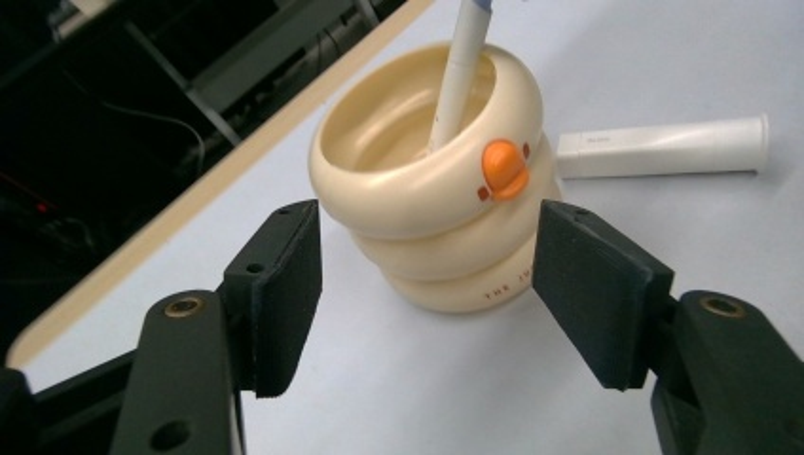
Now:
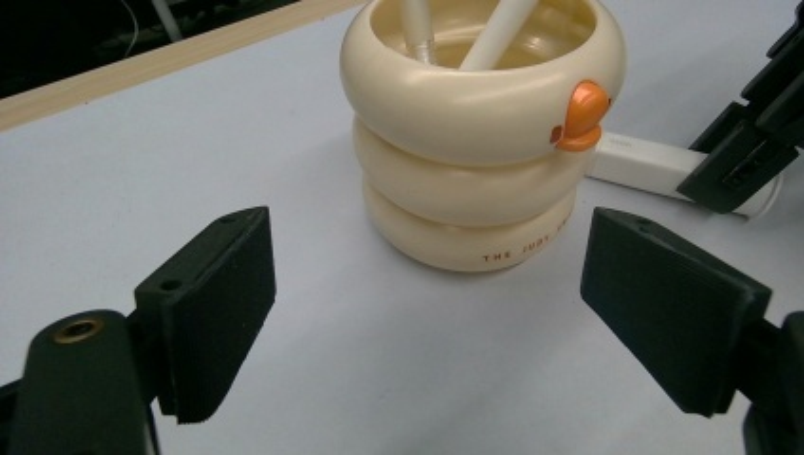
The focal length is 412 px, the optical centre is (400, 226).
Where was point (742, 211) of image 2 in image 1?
[742, 168]
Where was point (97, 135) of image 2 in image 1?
[180, 266]
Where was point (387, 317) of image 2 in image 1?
[423, 366]
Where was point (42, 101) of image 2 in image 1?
[141, 246]
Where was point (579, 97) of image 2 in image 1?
[490, 158]
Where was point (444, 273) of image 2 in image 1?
[464, 313]
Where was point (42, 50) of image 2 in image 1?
[141, 186]
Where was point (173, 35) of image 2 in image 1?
[231, 137]
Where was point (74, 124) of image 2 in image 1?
[163, 261]
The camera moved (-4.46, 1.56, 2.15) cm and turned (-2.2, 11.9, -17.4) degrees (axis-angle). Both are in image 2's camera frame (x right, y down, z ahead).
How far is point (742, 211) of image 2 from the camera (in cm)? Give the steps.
In image 1: (742, 168)
Lens distortion: small
Without the rotation = (742, 168) rotated by (2.2, -11.9, 17.4) degrees = (622, 240)
Shift in x = 622 − 742 = -120 px
Pixels from centre = 622 − 400 = 222 px
Depth = (focal length × move right − pixels from centre × move ahead) / shift = (412 × (-4.46) − 222 × 2.15) / (-120) = (-1837.52 − 477.3) / (-120) = -2314.82 / (-120) = 19.3 cm
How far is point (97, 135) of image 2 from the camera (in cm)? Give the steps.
In image 1: (180, 266)
Lens distortion: small
Without the rotation = (180, 266) rotated by (2.2, -11.9, 17.4) degrees = (56, 163)
Shift in x = 56 − 97 = -41 px
Pixels from centre = 56 − 400 = -344 px
Depth = (focal length × move right − pixels from centre × move ahead) / shift = (412 × (-4.46) − (-344) × 2.15) / (-41) = (-1837.52 − (-739.6)) / (-41) = -1097.92 / (-41) = 26.8 cm
